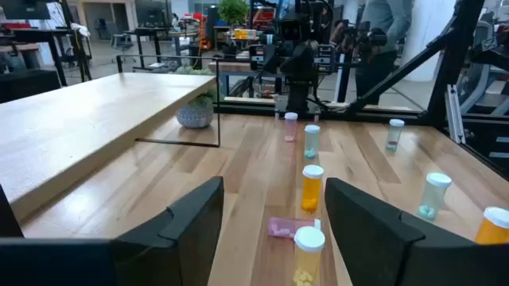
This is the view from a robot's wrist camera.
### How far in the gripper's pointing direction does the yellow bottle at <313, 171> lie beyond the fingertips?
about 21.5 cm

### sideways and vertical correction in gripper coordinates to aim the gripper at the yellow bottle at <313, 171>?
right by 6.5 cm, down by 9.4 cm

